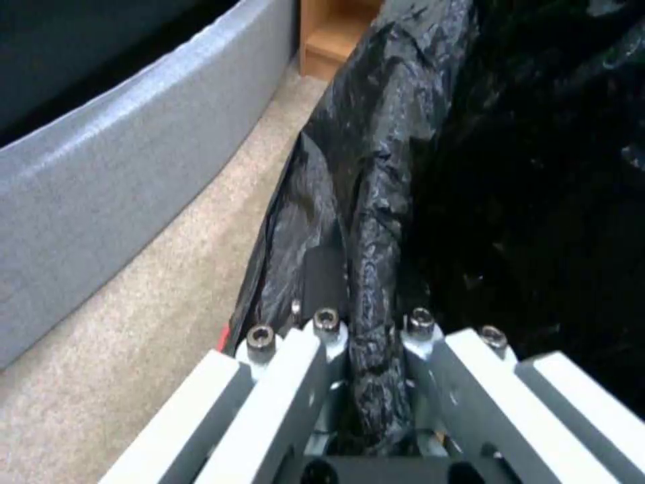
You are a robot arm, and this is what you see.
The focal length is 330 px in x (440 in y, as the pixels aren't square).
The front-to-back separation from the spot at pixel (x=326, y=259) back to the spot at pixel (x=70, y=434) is 27 cm.
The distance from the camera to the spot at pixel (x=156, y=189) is 51 cm.
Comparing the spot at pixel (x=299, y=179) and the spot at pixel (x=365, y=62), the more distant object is the spot at pixel (x=299, y=179).
